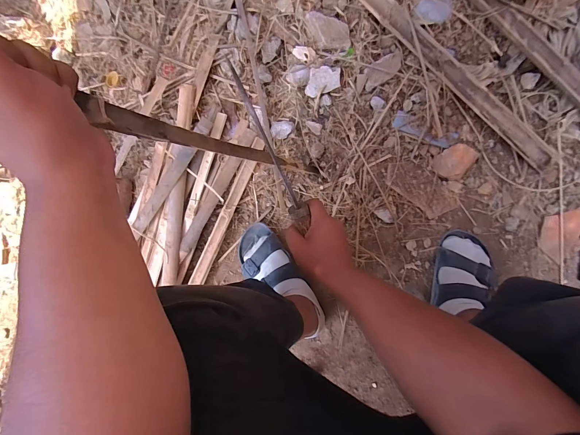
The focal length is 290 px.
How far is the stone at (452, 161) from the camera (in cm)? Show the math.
Edge pixels: (469, 146), (439, 176)
Physical size ≈ 8.7 cm
Size in pixels = √((469 − 439)² + (176 − 146)²) = 42 px
Distance = focal length × physical size ÷ size in pixels = 290 × 8.7 ÷ 42 = 60.1 cm
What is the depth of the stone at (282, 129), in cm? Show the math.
Edge pixels: (270, 128), (294, 128)
Physical size ≈ 5.4 cm
Size in pixels = 294 − 270 = 24 px
Distance = focal length × physical size ÷ size in pixels = 290 × 5.4 ÷ 24 = 65.2 cm
